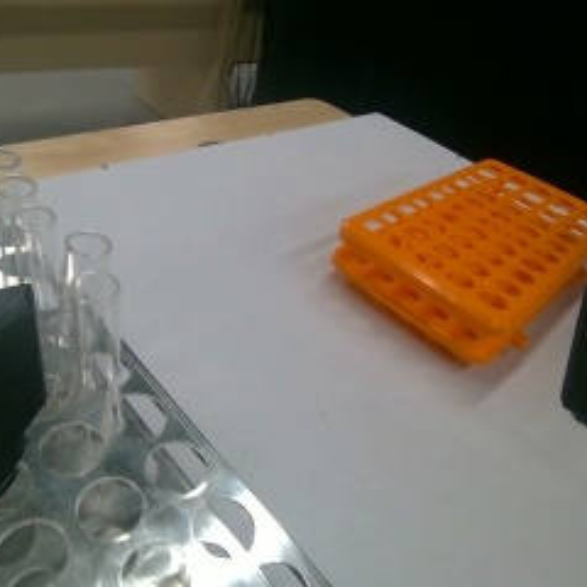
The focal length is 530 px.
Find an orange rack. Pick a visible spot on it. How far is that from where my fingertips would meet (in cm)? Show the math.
Where the fingertips would meet: at (294, 302), depth ≈ 11.2 cm
Orange rack: at (473, 248), depth ≈ 36.3 cm
Ahead = object depth - fingertip depth = 36.3 - 11.2 = 25.1 cm
Right of the fingertips ≈ 14.5 cm
Down from the fingertips ≈ -3.3 cm
Straight-line distance = √(ahead² + right² + down²) = √(25.1² + 14.5² + (-3.3)²) = 29.2 cm
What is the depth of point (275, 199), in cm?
46.1
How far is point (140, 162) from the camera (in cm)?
46.6
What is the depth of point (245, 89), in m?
1.926
